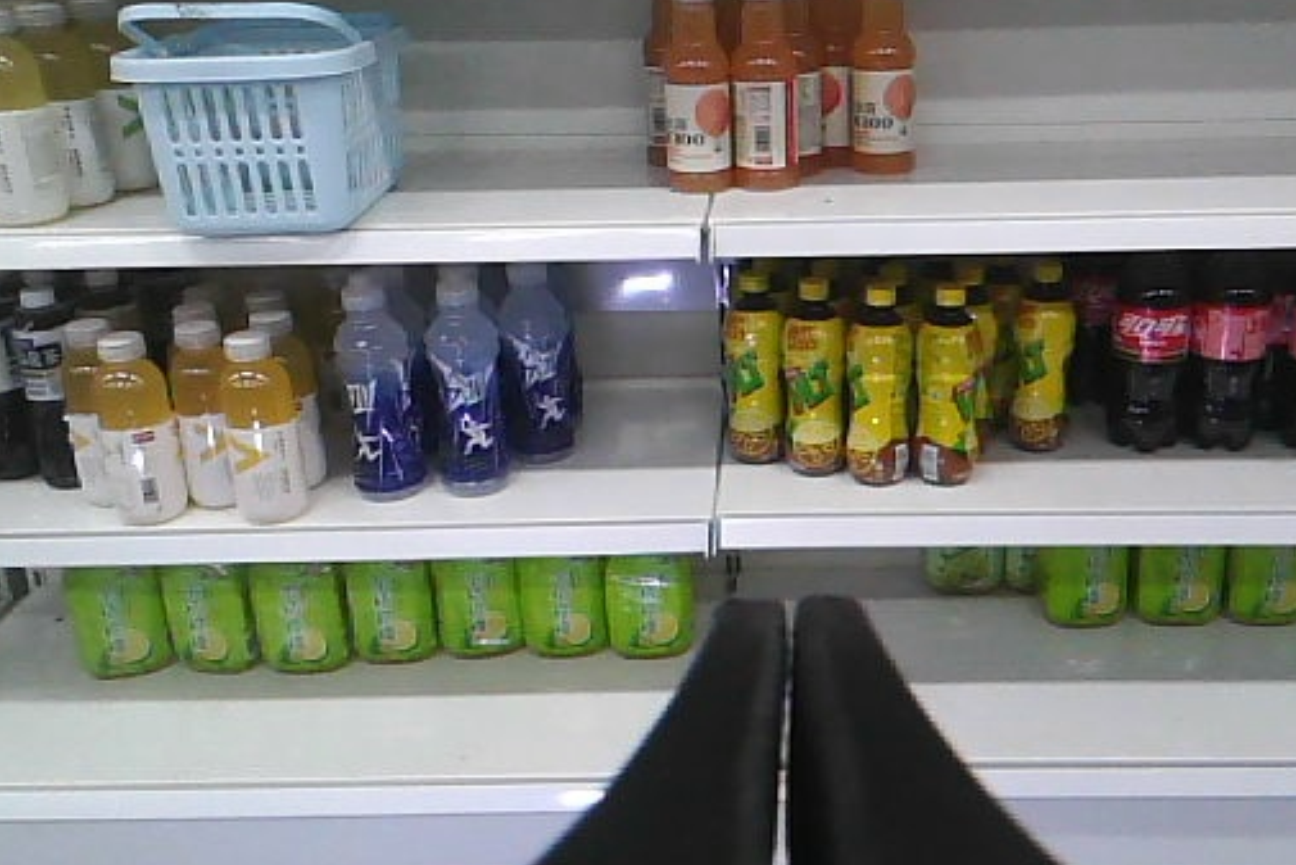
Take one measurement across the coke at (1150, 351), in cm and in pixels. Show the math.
Real size ≈ 7.5 cm
Edge pixels: (1113, 348), (1187, 354)
Apparent size = √((1187 − 1113)² + (354 − 348)²) = 74 px
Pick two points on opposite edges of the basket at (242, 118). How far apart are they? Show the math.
Real size ≈ 23.7 cm
Edge pixels: (144, 118), (399, 118)
Apparent size = 399 − 144 = 255 px
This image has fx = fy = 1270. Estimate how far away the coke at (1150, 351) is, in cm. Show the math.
Distance = focal length × real size / apparent size = 1270 × 7.5 / 74 = 128.7 cm
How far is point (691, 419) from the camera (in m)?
1.46
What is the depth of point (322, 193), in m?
1.09
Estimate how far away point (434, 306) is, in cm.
130.0
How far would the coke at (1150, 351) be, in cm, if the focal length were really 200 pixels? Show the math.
Distance = focal length × real size / apparent size = 200 × 7.5 / 74 = 20.3 cm
